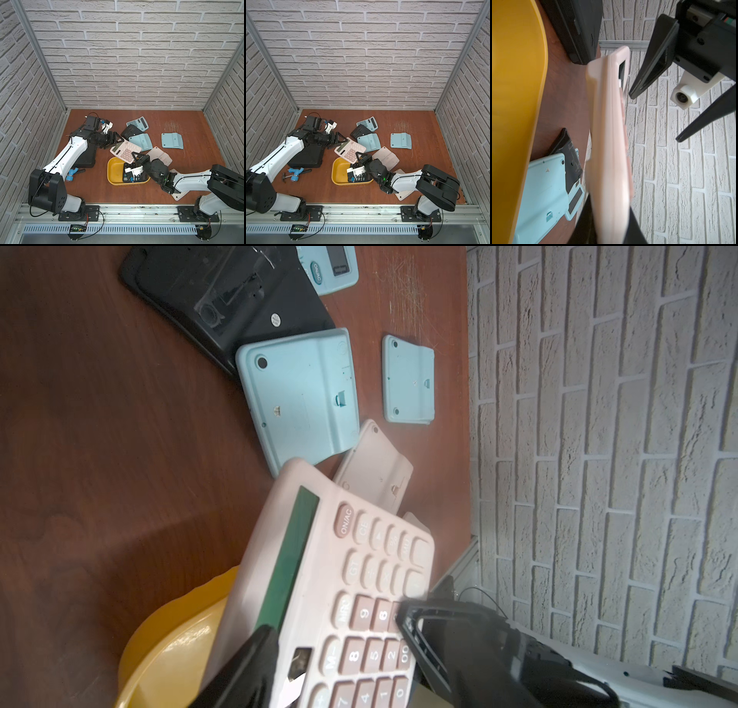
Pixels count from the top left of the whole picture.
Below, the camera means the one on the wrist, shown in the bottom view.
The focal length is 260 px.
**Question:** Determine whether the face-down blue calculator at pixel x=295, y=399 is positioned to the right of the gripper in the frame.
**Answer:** No.

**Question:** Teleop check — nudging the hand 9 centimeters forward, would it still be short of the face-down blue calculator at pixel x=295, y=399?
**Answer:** Yes.

